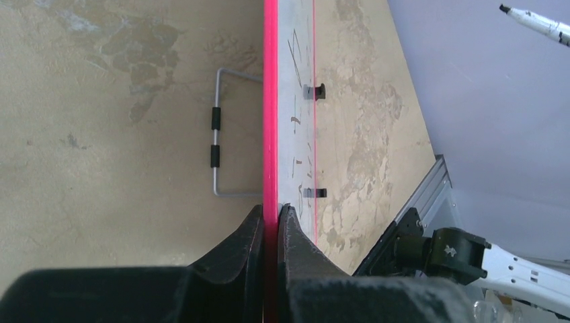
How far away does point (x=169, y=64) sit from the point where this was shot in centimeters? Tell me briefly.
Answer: Somewhere near 31 cm.
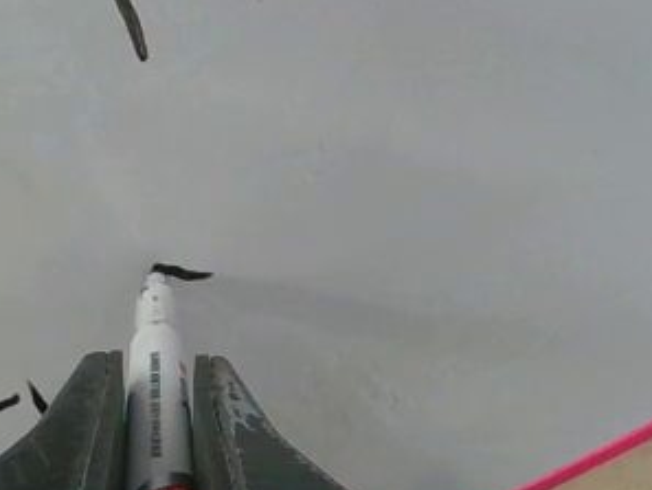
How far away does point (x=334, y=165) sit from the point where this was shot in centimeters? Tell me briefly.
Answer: Somewhere near 20 cm.
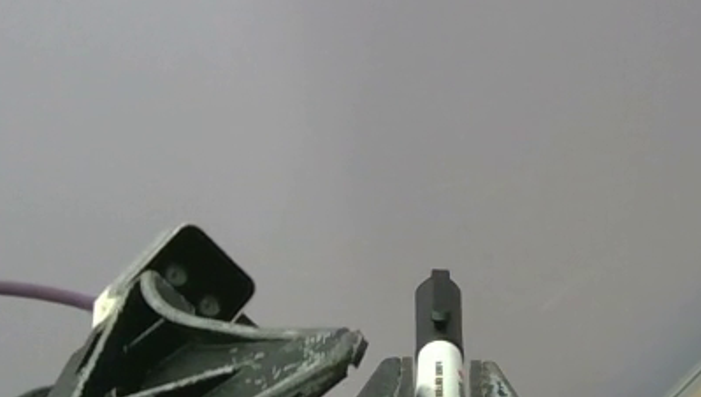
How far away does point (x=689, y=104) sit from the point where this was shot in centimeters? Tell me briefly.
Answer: Somewhere near 67 cm.
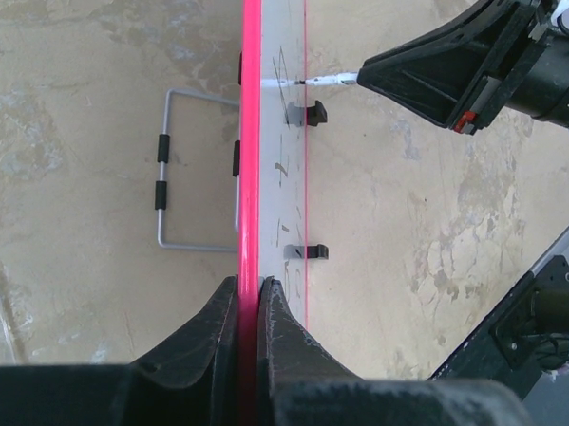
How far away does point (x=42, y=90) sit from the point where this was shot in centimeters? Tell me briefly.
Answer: Somewhere near 34 cm.
